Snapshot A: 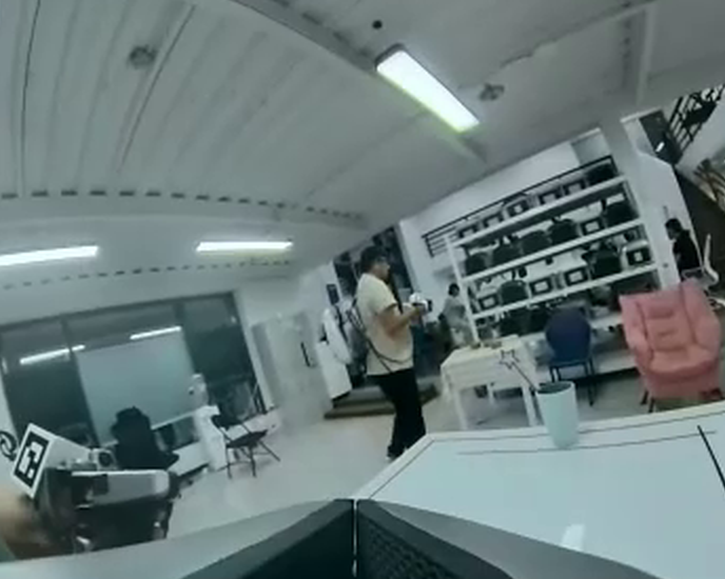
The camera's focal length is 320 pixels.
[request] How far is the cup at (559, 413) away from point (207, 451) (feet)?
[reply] around 14.3 ft
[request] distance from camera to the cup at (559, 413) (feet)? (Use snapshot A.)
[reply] around 1.8 ft
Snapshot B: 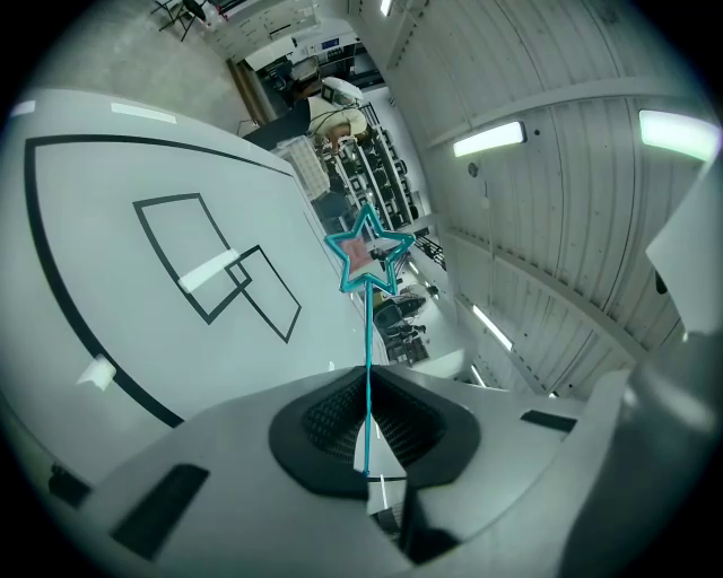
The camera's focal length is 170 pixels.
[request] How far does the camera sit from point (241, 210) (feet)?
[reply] around 0.6 ft
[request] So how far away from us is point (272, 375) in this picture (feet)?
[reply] around 0.5 ft
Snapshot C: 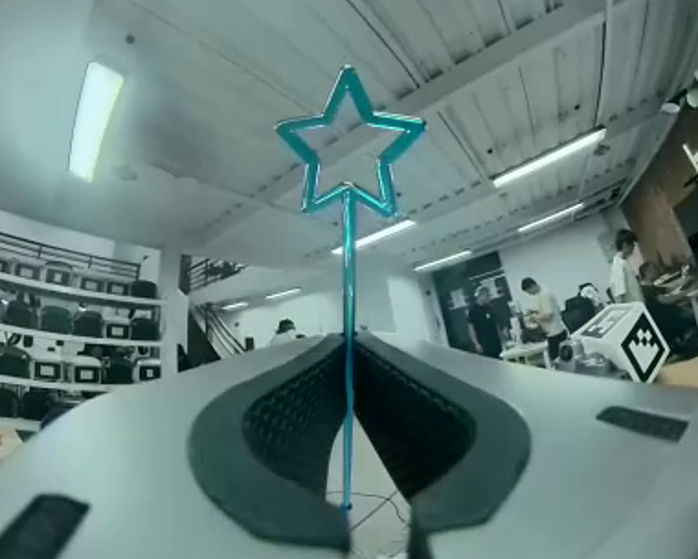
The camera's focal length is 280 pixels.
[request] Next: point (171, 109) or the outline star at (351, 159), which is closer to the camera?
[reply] point (171, 109)
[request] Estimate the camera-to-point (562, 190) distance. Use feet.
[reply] around 13.1 ft
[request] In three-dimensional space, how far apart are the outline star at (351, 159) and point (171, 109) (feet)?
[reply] around 4.7 ft
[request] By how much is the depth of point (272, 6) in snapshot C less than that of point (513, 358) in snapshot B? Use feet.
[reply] 5.7 ft
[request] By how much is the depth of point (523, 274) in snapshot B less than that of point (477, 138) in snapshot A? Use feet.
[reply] 5.1 ft
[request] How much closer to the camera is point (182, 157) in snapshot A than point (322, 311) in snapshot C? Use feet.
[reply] 7.8 ft
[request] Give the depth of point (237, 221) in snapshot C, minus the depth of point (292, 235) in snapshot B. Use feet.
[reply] 8.9 ft
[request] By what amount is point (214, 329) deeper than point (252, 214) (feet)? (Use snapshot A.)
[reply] around 4.8 ft
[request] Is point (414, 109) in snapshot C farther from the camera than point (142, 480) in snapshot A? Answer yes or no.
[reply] yes
